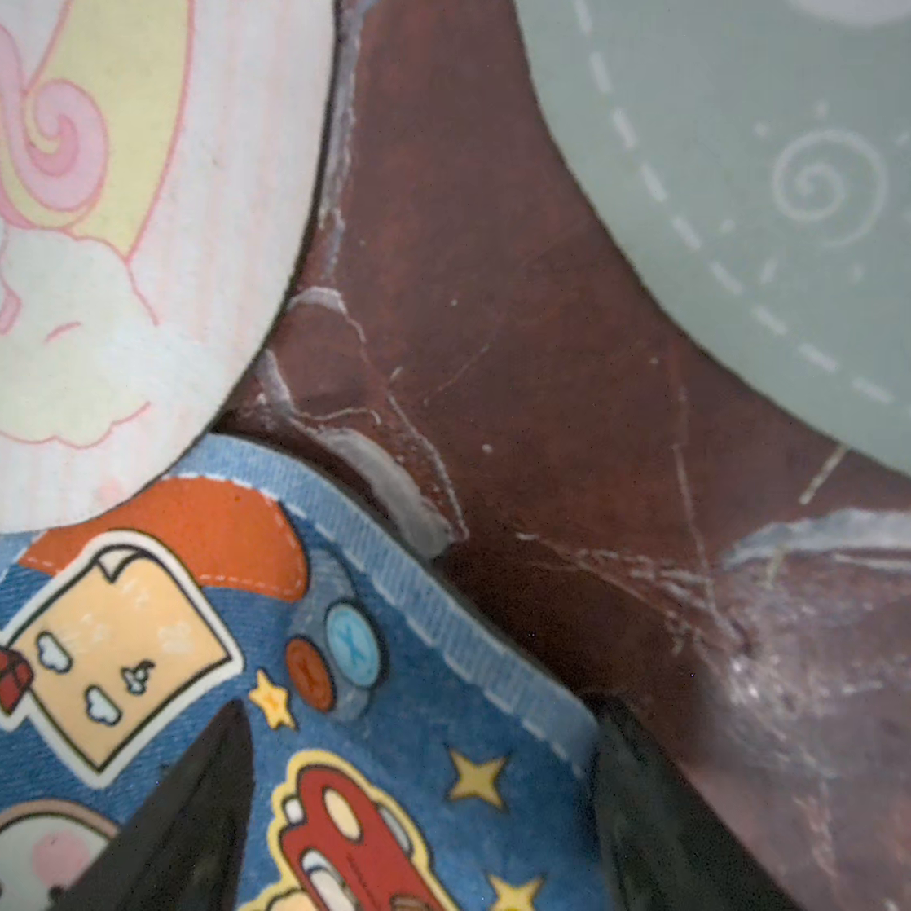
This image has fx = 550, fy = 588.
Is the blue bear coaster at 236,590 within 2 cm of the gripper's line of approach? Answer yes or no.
No.
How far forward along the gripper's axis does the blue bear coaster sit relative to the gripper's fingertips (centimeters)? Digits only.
1.8
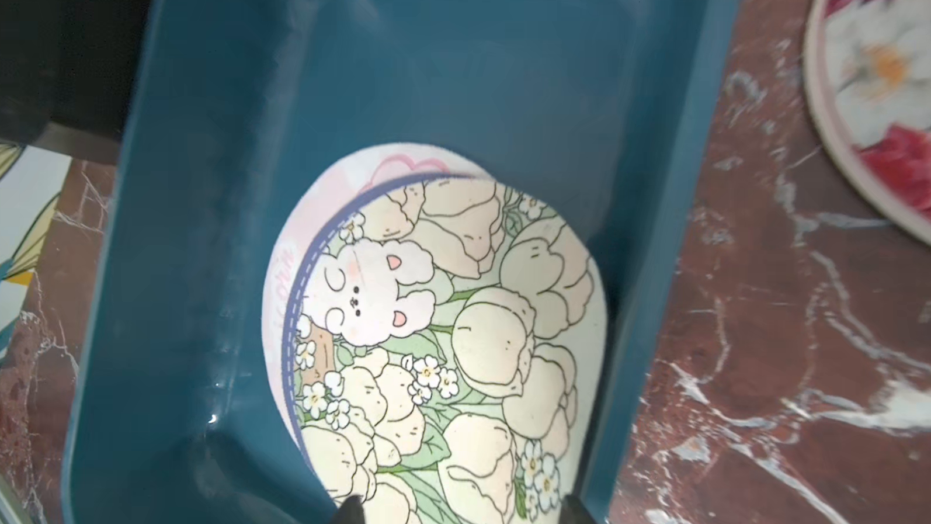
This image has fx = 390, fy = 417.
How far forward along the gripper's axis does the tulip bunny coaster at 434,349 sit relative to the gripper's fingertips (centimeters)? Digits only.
9.6
